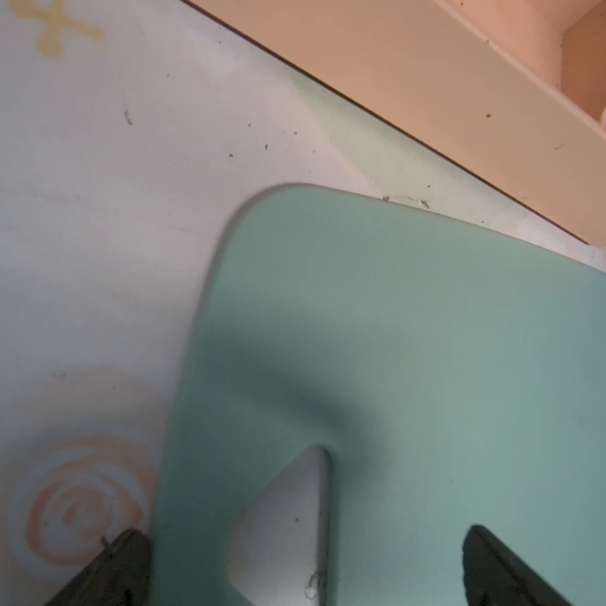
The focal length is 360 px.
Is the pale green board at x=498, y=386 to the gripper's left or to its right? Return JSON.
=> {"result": "right"}
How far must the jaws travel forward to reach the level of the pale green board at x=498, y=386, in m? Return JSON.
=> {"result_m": 0.068}
